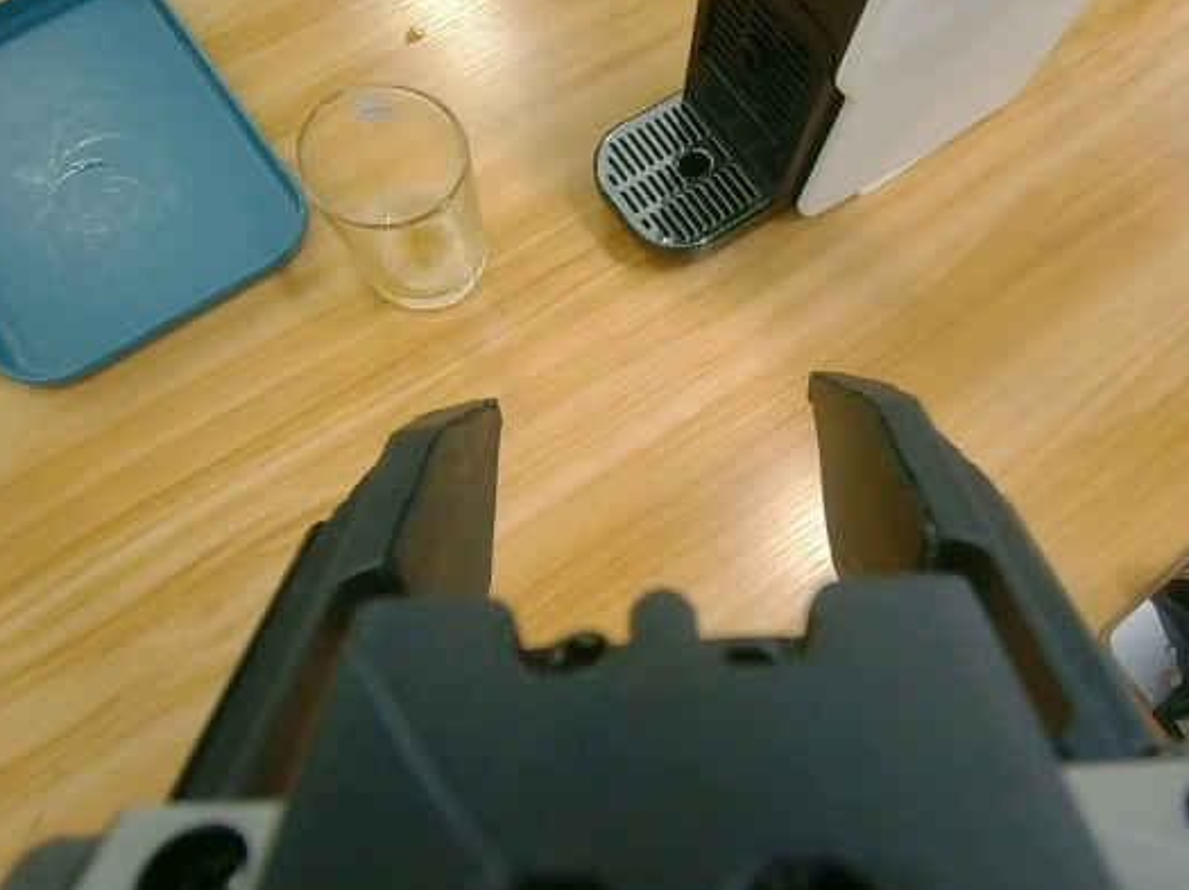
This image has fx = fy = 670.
Prompt: Does the grate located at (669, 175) come in narrower than 1 in?
Response: Nope

Prompt: The white coffee machine located at (882, 5) won't move. To reach it, does the grate go up or down in the image?
Response: Up

Prompt: Does the grate appear to the left or to the right of the white coffee machine located at (882, 5) in the frame?
Response: Left

Prompt: With respect to the white coffee machine located at (882, 5), where is the grate in depth from the camera: farther or closer?
Response: Farther

Prompt: Which vertical direction in the frame gets the white coffee machine located at (882, 5) over to the blue tray located at (96, 191)?
Response: Down

Prompt: The white coffee machine located at (882, 5) is fixed in place; which horizontal direction should the blue tray located at (96, 191) be shifted to reach it?
Response: Right

